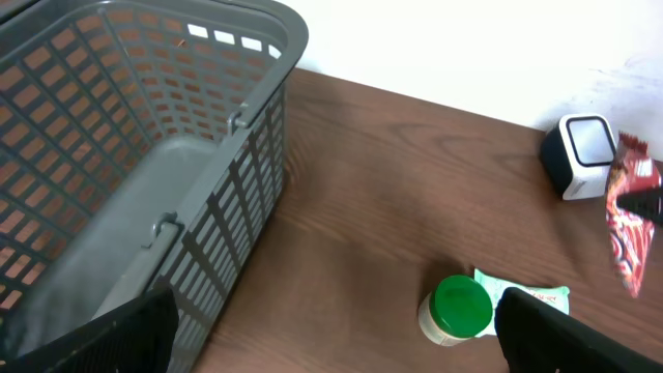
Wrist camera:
(1) Suppose another picture is butted against this photo's left edge. Is the green-lidded jar at (x=457, y=307) nearer that shared border than the opposite edge?
Solution: no
(2) If this photo were mirrored left-to-right, would the green-lidded jar at (x=457, y=307) then appear to the right of the packet at (x=634, y=172)?
Solution: yes
